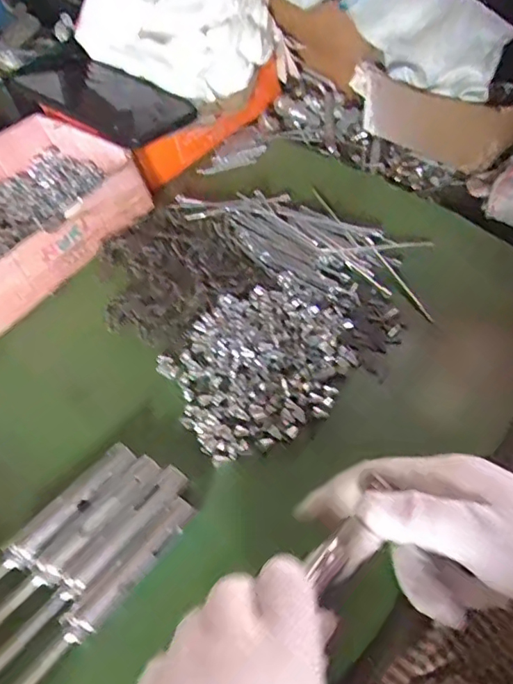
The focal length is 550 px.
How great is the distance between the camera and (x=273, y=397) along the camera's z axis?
372 millimetres

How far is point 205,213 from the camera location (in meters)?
0.476

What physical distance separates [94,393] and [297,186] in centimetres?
24.6

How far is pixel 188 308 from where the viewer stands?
422mm

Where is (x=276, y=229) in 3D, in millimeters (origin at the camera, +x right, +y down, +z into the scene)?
(17, -94, 459)

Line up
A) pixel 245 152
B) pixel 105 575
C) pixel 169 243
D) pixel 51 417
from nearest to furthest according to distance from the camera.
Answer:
pixel 105 575 < pixel 51 417 < pixel 169 243 < pixel 245 152

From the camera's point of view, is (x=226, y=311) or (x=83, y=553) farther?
(x=226, y=311)

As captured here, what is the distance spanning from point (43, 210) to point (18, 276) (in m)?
0.104

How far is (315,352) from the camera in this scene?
384mm

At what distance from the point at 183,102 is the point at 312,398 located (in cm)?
29.3

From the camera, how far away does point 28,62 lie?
52.8 cm

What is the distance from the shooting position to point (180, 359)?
0.400 meters

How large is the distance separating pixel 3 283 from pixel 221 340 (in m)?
0.162

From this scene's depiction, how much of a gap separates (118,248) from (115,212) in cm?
2.9

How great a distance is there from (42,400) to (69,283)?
0.099 meters

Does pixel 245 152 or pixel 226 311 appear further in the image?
pixel 245 152

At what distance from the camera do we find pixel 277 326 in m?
0.402

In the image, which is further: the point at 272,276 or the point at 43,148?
the point at 43,148

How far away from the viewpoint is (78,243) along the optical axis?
44.4 centimetres

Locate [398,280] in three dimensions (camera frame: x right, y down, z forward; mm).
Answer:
(110, -47, 417)

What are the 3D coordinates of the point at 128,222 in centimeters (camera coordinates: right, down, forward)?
(-10.5, -9.9, 46.4)

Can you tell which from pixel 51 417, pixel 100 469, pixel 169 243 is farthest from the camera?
pixel 169 243

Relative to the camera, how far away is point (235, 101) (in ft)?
1.676
